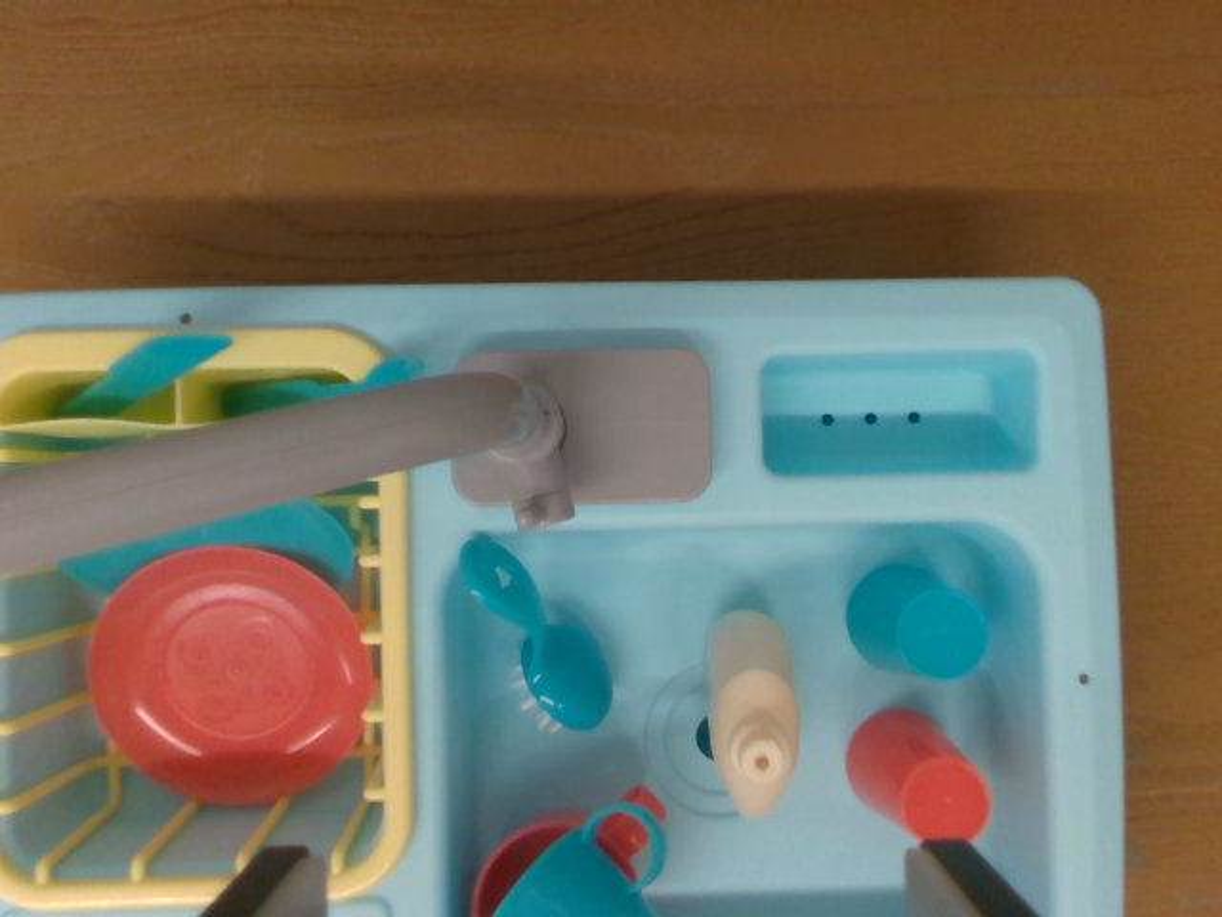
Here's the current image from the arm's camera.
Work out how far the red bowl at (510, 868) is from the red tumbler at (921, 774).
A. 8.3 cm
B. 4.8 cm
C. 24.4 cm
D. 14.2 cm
D.
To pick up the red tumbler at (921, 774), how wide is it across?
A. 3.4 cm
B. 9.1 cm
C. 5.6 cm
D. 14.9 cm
A.
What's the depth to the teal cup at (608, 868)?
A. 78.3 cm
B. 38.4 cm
B.
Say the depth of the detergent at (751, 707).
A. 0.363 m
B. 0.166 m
A.
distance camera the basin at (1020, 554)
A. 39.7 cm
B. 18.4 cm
A.
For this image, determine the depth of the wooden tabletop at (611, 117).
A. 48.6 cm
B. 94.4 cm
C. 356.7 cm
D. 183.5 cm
A.
